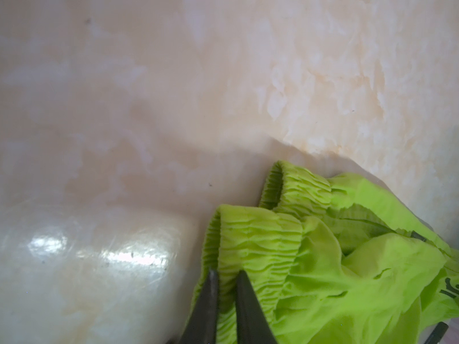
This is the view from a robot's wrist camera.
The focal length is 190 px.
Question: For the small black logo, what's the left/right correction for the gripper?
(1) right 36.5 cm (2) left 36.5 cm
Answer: (1) right 36.5 cm

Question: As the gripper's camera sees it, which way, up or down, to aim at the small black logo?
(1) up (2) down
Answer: (2) down

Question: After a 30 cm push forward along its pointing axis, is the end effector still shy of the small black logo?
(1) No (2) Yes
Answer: (1) No

